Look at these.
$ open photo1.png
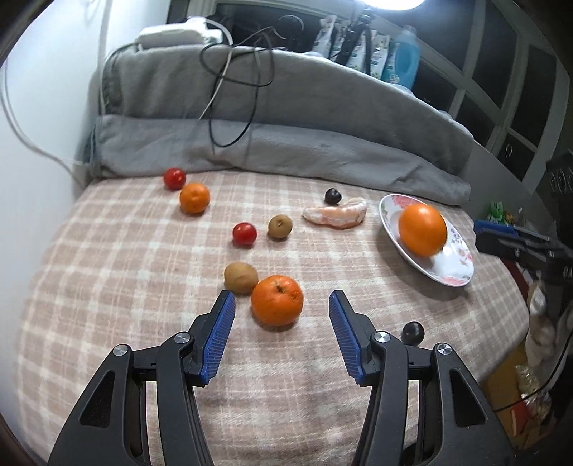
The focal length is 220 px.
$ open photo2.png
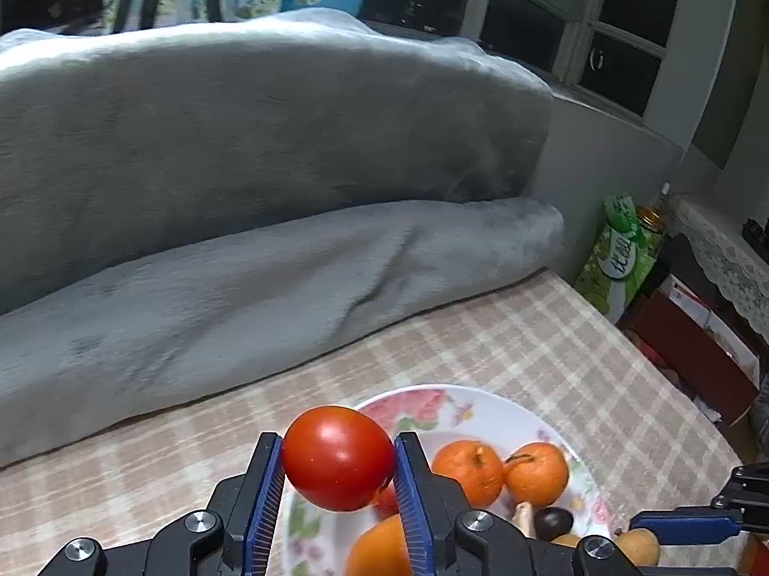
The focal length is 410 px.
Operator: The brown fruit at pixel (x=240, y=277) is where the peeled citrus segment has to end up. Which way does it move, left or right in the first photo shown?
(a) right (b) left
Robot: (b)
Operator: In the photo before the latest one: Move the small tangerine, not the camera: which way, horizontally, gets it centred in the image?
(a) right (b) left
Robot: (a)
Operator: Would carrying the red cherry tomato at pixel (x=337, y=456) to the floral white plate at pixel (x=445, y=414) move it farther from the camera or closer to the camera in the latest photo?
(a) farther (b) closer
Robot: (a)
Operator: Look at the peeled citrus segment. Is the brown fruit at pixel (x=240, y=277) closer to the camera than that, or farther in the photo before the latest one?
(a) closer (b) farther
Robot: (a)
